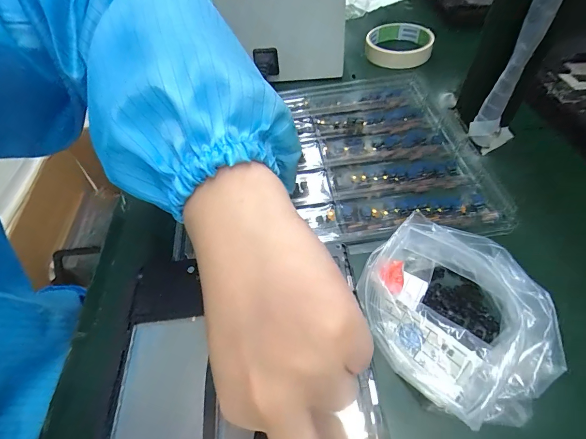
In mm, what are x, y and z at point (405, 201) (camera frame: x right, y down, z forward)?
(97, -15, 291)

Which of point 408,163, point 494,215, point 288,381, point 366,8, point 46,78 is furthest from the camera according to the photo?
point 366,8

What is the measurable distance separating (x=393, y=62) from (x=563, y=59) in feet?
0.620

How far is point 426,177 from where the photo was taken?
309 millimetres

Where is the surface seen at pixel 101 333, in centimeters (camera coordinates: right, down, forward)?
(-13.4, 8.0, 23.8)

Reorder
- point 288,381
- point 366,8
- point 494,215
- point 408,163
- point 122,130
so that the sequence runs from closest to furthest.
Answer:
point 288,381 → point 122,130 → point 494,215 → point 408,163 → point 366,8

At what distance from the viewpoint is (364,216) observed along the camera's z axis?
0.952ft

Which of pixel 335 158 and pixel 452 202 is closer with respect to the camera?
pixel 452 202

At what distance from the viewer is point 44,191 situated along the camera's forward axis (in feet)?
2.063

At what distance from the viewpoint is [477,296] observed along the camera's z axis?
9.44 inches

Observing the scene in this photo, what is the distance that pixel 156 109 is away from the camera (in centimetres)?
13.9

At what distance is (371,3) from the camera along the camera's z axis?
55.1 centimetres

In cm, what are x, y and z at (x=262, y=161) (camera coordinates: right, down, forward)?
(-1.3, -2.5, 14.5)

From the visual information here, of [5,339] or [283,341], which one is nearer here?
[283,341]

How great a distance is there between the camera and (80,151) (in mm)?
749

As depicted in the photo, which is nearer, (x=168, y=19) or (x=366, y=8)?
(x=168, y=19)

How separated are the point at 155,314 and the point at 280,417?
0.134 meters

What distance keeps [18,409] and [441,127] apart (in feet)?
1.375

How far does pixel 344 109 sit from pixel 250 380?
0.311 meters

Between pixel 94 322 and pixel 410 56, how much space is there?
1.444 ft

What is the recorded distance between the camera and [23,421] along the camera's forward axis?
0.771 feet

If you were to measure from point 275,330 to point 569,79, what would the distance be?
17.61 inches

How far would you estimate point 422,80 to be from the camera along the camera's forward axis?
0.410m
